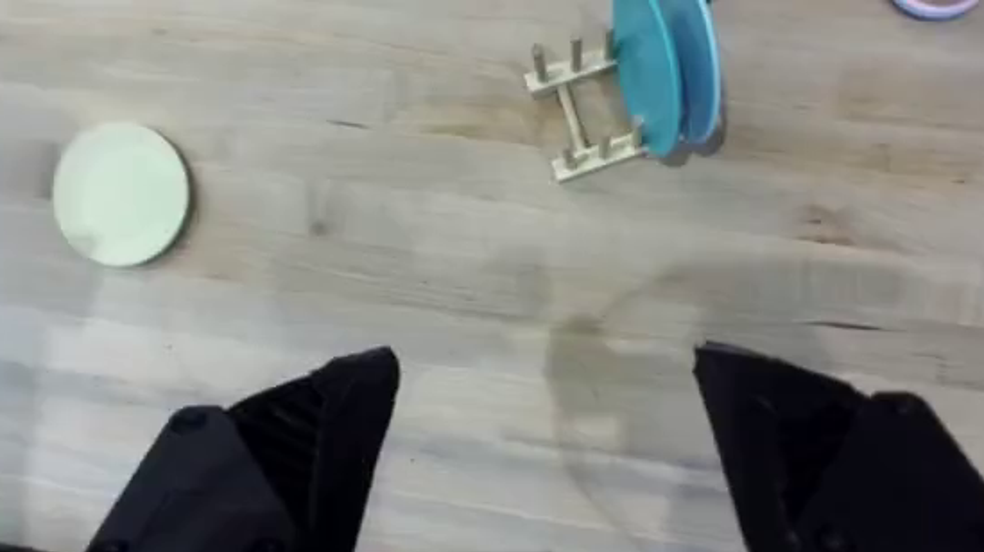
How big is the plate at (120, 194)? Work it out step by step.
True size ≈ 11.6 cm
Edges: (122, 122), (122, 266)
Apparent size = 266 - 122 = 144 px
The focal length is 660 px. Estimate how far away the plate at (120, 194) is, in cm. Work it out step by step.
Distance = focal length · true size / apparent size = 660 · 11.6 / 144 = 53.2 cm
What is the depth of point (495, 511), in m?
0.503
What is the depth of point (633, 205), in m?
0.492
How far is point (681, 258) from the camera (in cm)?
48.9
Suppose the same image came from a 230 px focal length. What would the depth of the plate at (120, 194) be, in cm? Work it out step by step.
Distance = focal length · true size / apparent size = 230 · 11.6 / 144 = 18.5 cm
